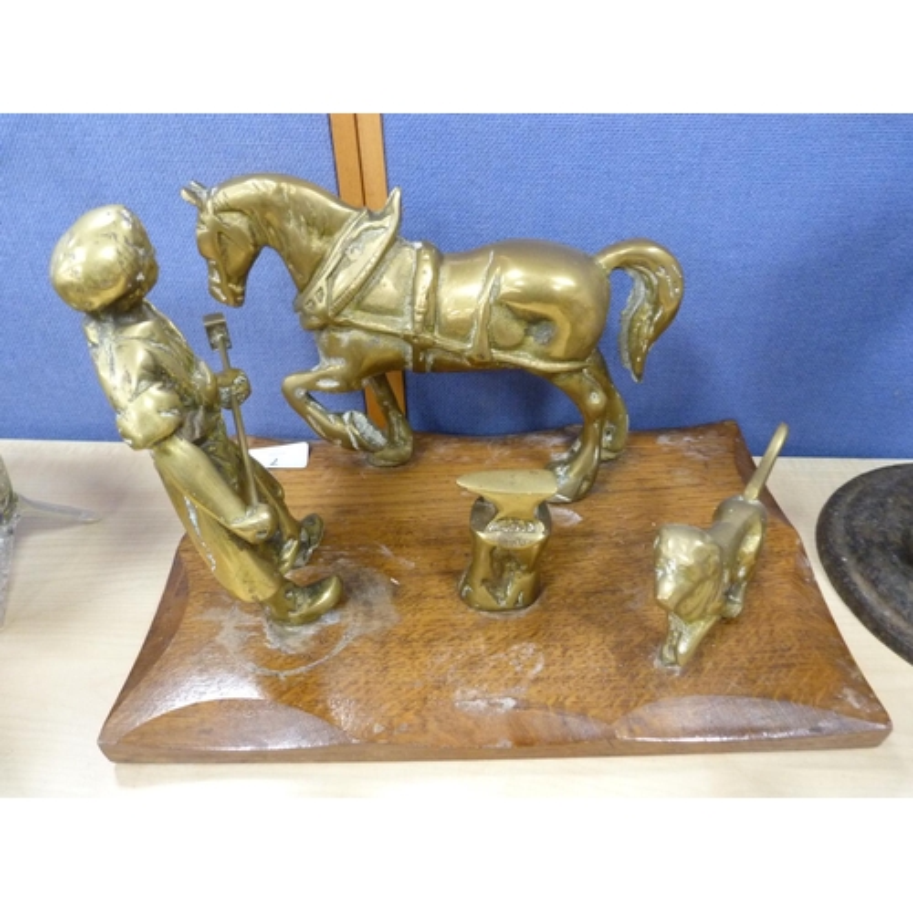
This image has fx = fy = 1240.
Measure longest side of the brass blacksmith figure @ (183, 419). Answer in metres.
approx. 0.193 m
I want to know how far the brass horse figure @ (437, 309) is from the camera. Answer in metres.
approx. 0.588 m
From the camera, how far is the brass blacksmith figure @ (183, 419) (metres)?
approx. 0.521 m
